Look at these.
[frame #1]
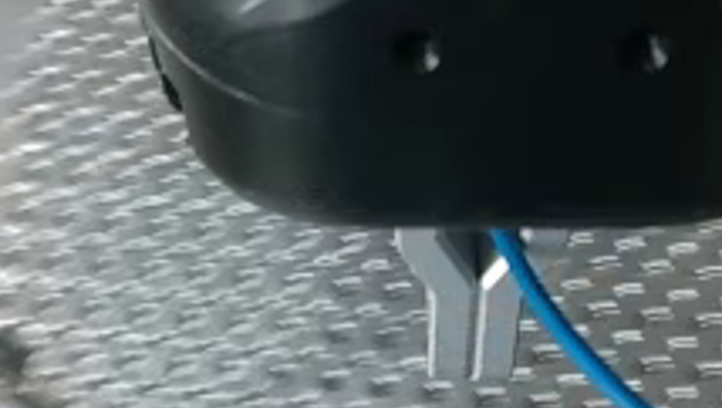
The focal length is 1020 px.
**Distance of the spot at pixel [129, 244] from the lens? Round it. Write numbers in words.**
forty-three centimetres

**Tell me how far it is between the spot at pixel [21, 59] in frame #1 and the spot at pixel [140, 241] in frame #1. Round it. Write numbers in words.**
eleven centimetres

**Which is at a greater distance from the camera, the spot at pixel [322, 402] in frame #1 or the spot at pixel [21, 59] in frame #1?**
the spot at pixel [21, 59] in frame #1

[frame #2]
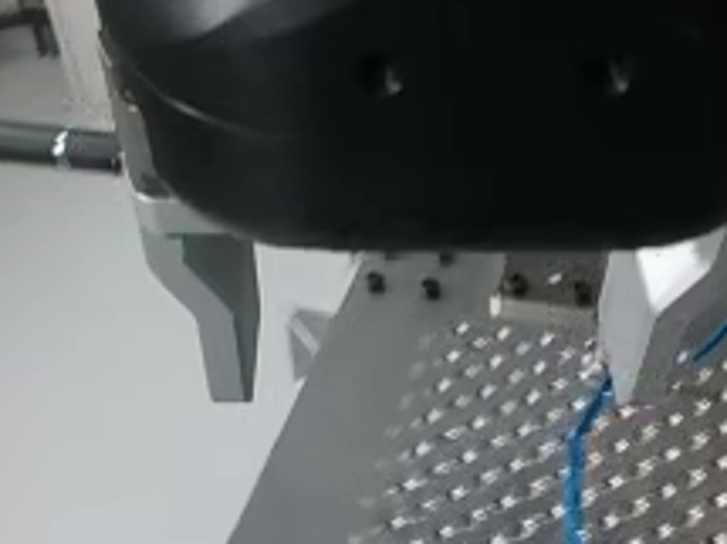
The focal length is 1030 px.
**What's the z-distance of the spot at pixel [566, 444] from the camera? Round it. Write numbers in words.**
forty-three centimetres

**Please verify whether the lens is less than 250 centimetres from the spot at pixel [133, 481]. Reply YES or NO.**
YES

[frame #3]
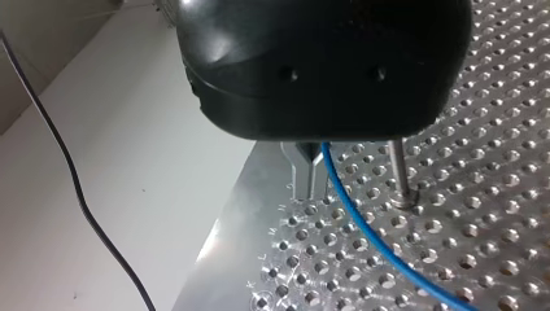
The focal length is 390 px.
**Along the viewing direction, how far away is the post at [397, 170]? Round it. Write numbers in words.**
twenty-four centimetres

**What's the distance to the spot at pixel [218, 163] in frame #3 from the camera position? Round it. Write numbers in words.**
one hundred forty-four centimetres

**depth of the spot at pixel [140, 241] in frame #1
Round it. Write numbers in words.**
forty-three centimetres

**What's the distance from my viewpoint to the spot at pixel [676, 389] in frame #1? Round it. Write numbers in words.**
thirty-seven centimetres

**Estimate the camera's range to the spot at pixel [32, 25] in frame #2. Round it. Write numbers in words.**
two hundred twenty-seven centimetres

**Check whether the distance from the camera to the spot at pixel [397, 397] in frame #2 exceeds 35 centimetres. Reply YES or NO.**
YES

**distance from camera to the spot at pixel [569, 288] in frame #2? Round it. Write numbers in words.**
fifty centimetres

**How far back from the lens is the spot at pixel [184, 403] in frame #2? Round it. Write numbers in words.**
one hundred forty-nine centimetres

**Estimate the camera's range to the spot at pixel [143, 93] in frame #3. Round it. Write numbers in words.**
one hundred ninety-two centimetres

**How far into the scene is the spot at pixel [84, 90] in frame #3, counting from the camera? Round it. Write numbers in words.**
two hundred fourteen centimetres

